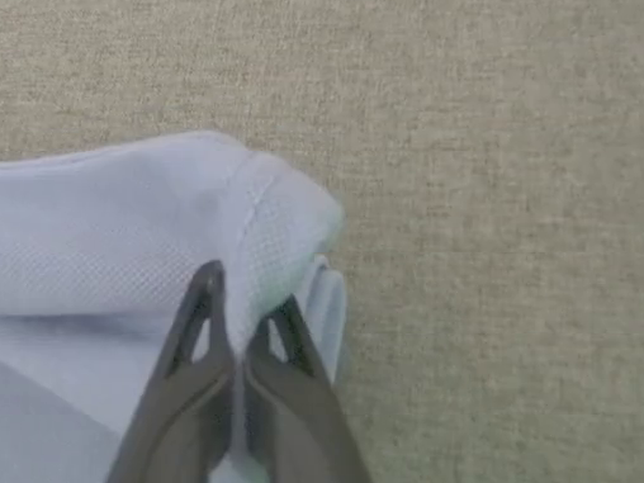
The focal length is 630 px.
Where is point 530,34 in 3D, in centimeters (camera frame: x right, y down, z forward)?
(5.5, -5.5, 17.0)

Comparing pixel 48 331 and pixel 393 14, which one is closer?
pixel 48 331

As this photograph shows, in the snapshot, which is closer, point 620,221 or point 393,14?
point 620,221

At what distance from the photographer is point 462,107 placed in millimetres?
163

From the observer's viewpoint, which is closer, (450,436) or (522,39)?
(450,436)

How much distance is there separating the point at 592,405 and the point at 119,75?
15.3 centimetres

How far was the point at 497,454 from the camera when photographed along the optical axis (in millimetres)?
134

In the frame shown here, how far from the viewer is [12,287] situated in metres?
0.137

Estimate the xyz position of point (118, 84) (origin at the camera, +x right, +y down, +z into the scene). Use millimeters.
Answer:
(-63, -49, 185)

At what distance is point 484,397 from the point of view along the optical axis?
13.7 centimetres

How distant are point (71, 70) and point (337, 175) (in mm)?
98

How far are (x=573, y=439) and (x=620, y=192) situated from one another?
56 millimetres

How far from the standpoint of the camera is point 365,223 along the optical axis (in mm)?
154

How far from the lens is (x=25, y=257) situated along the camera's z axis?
0.438 ft

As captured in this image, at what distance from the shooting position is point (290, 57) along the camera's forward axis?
7.02 inches

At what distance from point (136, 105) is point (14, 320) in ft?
0.235

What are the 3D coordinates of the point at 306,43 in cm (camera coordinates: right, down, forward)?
(-0.5, -5.8, 18.0)

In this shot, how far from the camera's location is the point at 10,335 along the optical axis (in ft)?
0.485

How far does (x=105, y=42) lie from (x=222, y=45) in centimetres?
4.2

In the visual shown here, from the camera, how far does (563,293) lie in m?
0.143

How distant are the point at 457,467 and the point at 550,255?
5.0 cm
